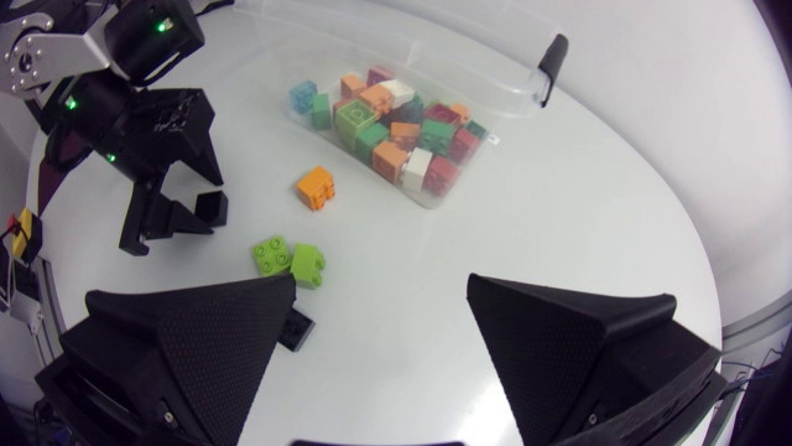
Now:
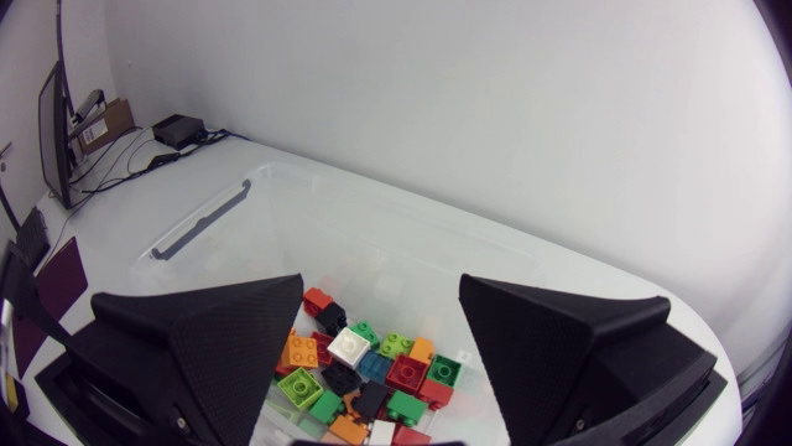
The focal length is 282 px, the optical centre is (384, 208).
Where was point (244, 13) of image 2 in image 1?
out of view
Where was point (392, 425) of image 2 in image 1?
[430, 155]
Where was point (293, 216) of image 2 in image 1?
out of view
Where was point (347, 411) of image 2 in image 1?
[392, 139]
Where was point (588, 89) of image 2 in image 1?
out of view
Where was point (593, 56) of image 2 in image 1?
out of view
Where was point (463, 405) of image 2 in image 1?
[488, 173]
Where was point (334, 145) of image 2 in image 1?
out of view
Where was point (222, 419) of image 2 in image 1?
on the gripper
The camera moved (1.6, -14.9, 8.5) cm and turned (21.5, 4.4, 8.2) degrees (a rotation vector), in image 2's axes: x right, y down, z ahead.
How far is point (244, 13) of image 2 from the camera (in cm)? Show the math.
Same point in image 1: out of view, so can't triangulate
Depth ≈ 48.3 cm
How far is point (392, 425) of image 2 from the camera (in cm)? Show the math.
Same point in image 1: (430, 155)
Lens distortion: too large to triangulate
Depth ≈ 20.0 cm
